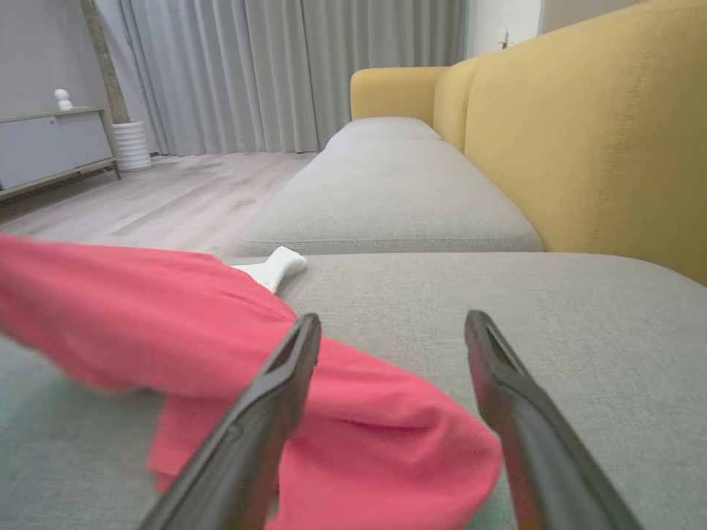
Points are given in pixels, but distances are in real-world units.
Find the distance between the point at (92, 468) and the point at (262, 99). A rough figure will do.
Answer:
The segment joining the point at (92, 468) and the point at (262, 99) has a length of 152 inches.
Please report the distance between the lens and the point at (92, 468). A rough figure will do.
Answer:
The camera depth at the point at (92, 468) is 8 inches.
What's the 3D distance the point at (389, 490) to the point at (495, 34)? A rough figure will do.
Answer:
The distance from the point at (389, 490) to the point at (495, 34) is 106 inches.
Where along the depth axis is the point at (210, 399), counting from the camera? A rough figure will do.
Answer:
The point at (210, 399) is at a depth of 8 inches.
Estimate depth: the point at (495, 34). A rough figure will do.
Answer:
The picture puts the point at (495, 34) at a depth of 87 inches.
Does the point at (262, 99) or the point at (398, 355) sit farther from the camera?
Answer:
Of the two, the point at (262, 99) and the point at (398, 355), the farther is the point at (262, 99).
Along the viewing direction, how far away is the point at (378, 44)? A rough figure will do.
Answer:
The point at (378, 44) has a depth from the camera of 131 inches.
